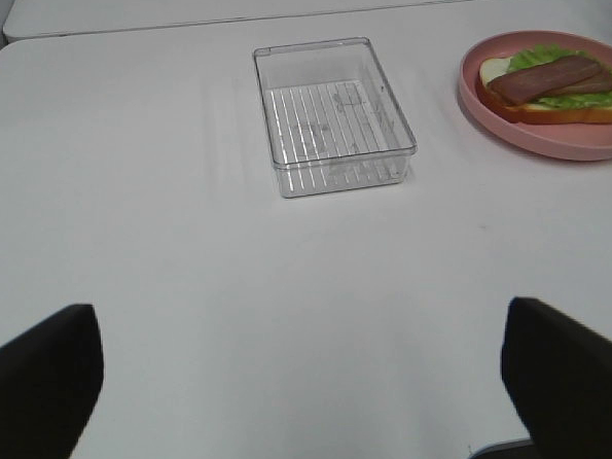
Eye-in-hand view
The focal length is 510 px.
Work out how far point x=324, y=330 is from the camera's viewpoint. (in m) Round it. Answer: 0.40 m
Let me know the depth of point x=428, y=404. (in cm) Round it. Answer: 36 cm
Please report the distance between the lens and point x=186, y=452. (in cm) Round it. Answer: 35 cm
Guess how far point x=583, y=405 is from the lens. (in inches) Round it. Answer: 4 in
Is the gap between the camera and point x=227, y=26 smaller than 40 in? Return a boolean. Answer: True
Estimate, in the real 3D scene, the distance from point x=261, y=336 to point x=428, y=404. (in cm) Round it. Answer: 13 cm
